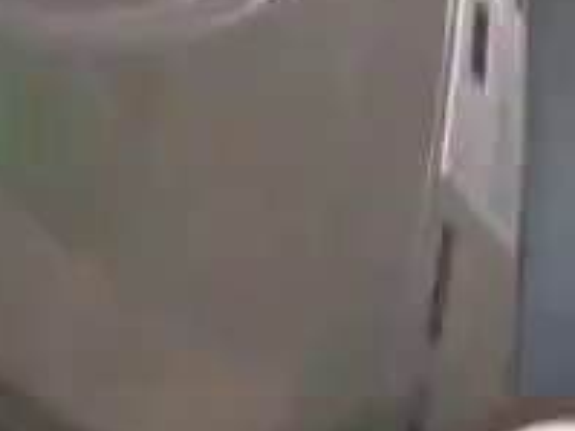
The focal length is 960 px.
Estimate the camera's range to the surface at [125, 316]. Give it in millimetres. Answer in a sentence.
In this image, the depth of the surface at [125, 316] is roughly 381 mm.
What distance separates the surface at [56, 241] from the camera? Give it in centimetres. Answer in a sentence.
From where the picture was taken, the surface at [56, 241] is about 36.3 cm away.
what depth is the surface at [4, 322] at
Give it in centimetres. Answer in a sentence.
The surface at [4, 322] appears at a camera distance of 34.5 cm.
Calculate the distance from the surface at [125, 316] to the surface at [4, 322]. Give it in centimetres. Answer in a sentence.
The surface at [125, 316] and the surface at [4, 322] sit about 5.1 cm from each other.
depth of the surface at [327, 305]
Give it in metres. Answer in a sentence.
From the lens, the surface at [327, 305] is about 0.471 m away.
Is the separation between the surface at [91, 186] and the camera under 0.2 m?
no
